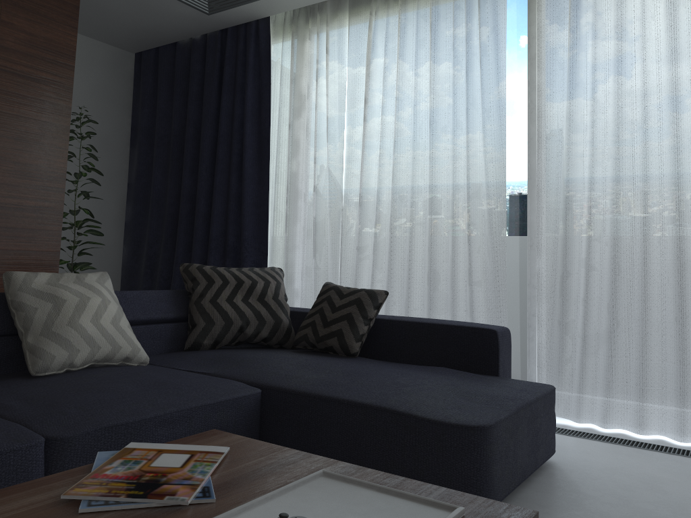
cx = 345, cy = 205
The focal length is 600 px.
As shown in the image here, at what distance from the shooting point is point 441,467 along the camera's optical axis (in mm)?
1828

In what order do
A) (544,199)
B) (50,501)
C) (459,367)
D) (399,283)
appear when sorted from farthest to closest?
(399,283), (544,199), (459,367), (50,501)

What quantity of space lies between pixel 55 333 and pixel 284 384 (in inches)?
34.4

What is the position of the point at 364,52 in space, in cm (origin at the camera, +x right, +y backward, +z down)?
(12, -399, -102)

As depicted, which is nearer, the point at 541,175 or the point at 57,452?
the point at 57,452

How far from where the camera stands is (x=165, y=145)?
16.2 feet

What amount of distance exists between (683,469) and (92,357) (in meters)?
2.35

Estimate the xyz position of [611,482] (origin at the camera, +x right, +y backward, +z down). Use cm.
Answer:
(97, -217, 101)

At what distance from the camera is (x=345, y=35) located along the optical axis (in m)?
4.09

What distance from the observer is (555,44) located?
321cm

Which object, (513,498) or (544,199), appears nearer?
(513,498)

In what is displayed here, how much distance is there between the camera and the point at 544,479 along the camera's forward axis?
86.1 inches

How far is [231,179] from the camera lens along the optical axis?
4428mm

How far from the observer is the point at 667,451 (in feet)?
8.43

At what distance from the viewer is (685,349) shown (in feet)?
8.89

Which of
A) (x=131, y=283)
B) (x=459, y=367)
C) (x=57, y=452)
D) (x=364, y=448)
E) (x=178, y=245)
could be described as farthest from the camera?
(x=131, y=283)

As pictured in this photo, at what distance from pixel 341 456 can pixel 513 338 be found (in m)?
1.62

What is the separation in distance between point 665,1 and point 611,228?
3.73ft

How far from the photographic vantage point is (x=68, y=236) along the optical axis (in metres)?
4.69

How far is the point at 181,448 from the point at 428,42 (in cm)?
305

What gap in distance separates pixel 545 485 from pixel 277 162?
9.20ft

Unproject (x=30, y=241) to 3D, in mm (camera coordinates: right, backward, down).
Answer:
(-1792, -3392, 205)

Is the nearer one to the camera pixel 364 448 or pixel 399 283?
pixel 364 448
